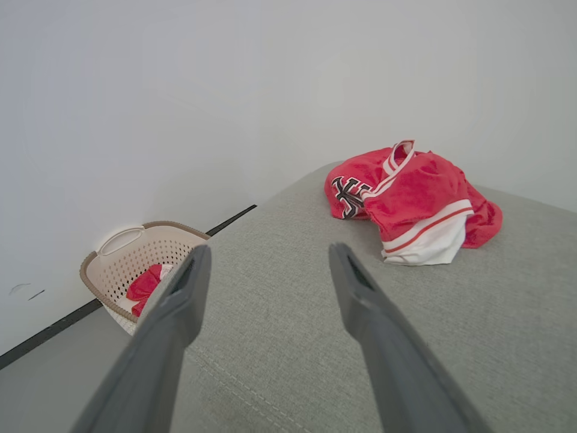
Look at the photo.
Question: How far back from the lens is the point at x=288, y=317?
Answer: roughly 0.265 metres

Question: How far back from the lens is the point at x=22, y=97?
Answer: roughly 0.486 metres

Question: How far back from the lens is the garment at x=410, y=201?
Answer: roughly 0.313 metres

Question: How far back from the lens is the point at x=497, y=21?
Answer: roughly 0.511 metres

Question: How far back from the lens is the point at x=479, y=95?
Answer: roughly 0.578 metres

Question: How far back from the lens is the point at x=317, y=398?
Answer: roughly 0.215 metres

